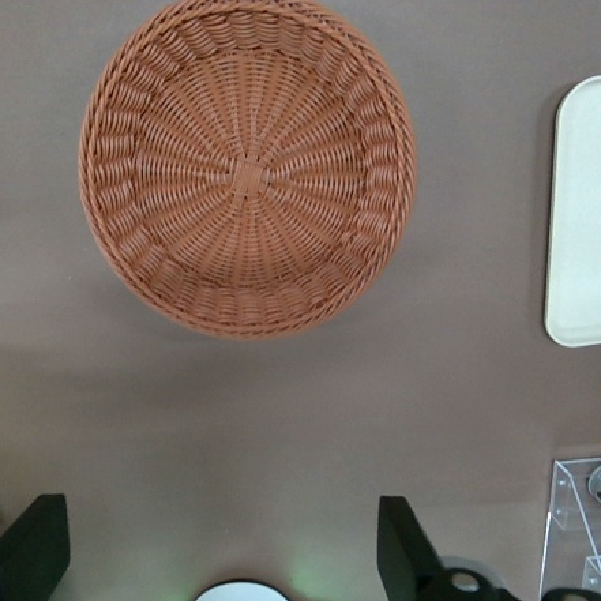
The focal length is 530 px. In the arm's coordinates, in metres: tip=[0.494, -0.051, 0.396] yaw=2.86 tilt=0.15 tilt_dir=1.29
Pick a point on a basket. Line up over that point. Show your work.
Basket: pixel (245, 157)
Spot straight below the gripper: (252, 266)
Offset right in the image ≈ -0.004 m
Offset up in the image ≈ 0.104 m
Image right, in the arm's axes = (cos(yaw), sin(yaw)) = (cos(2.86), sin(2.86)) = (-0.961, 0.278)
Image up, in the arm's axes = (-sin(yaw), cos(yaw)) = (-0.278, -0.961)
Move = offset right × image right + offset up × image up = -0.004 × (-0.961, 0.278) + 0.104 × (-0.278, -0.961) = (-0.025, -0.101) m
Target = tip + move = (0.494, -0.051) + (-0.025, -0.101) = (0.469, -0.152) m
Distance to move = √((-0.025)² + (-0.101)²) = 0.104 m
Lined up before the move (within 0.02 m)? 0.104 ≥ 0.02, so no
